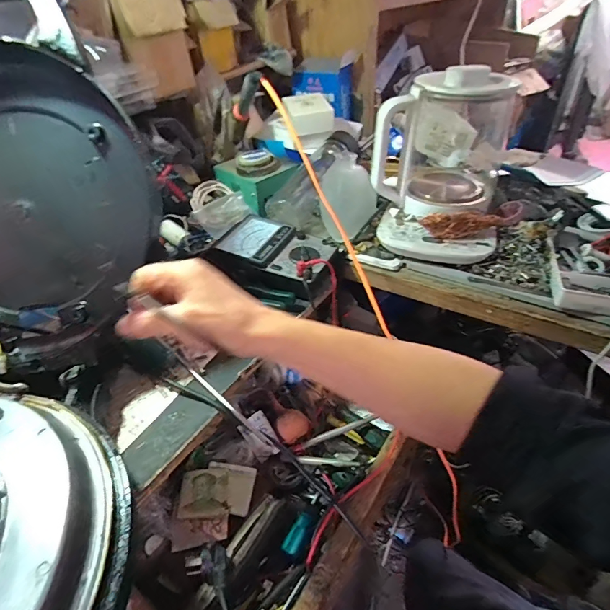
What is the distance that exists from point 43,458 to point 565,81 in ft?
6.706

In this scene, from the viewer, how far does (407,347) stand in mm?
355

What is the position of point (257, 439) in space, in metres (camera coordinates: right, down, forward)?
(-0.068, 0.190, 0.570)

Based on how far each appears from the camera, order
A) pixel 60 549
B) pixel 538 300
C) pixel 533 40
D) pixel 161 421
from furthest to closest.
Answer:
pixel 533 40, pixel 538 300, pixel 161 421, pixel 60 549

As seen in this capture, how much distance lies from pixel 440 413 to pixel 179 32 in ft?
2.370

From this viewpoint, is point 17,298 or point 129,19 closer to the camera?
point 17,298

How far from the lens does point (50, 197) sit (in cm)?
47.1

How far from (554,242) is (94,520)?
61.4 centimetres

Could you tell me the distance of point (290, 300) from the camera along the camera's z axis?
0.549 meters

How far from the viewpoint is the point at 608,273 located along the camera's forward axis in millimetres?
505

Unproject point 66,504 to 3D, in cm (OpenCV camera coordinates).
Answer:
(-17.7, 14.8, 30.0)

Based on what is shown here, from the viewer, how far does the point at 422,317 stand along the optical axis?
2.878ft

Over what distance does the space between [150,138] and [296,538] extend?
672 mm

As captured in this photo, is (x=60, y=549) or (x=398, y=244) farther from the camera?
(x=398, y=244)

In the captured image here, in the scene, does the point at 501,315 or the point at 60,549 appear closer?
the point at 60,549

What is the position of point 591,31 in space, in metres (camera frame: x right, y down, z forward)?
(0.935, -0.893, 1.318)

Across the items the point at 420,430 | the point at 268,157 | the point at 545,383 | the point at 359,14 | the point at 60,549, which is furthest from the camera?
the point at 359,14

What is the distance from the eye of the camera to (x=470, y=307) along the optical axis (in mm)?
548

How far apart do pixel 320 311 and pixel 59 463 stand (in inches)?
15.40

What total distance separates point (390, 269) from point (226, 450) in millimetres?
350

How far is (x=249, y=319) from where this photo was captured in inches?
13.50

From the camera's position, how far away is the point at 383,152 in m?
0.584

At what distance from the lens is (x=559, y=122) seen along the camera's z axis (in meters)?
2.031
